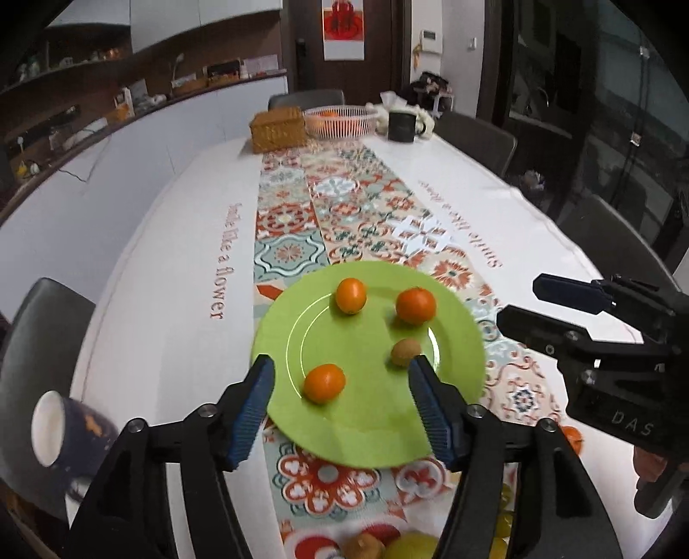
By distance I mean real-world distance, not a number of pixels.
Q: Distance from the spot at pixel (532, 385) to the spot at pixel (268, 345)? Tell me briefly.
A: About 27.2 cm, straight-line.
Q: What's the camera depth reading for the spot at pixel (422, 252)? Tell me briefly.
A: Looks like 35.0 cm.
Q: Along the viewing direction, how far away is the spot at pixel (234, 413)? Tell me briefly.
A: It's 7.8 cm away.
Q: Range to the spot at pixel (268, 345)? Tell me briefly.
A: It's roughly 23.6 cm from the lens.
Q: How much distance separates the camera from the spot at pixel (546, 153)? Tell me briefly.
A: It's roughly 156.1 cm from the lens.
Q: I need to know: is the spot at pixel (532, 385) over 9 cm from the camera? Yes or no?
A: yes
